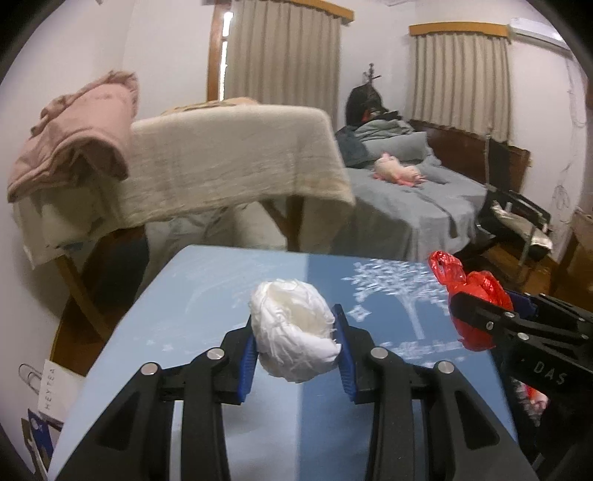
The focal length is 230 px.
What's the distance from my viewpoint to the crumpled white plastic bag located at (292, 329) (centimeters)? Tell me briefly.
Close to 8.9 cm.

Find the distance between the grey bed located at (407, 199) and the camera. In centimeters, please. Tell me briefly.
That's 91.3 cm.

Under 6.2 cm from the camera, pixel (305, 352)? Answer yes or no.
No.

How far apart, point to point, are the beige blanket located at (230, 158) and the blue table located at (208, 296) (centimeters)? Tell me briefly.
I'd say 37.1 cm.

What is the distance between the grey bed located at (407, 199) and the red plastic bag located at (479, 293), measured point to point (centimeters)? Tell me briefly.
The distance is about 91.2 cm.

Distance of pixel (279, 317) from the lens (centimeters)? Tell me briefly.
The depth is 9.2 cm.

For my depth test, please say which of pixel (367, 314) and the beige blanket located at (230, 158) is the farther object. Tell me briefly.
The more distant is the beige blanket located at (230, 158).

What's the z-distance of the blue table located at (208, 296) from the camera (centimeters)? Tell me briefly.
It's about 33.6 cm away.

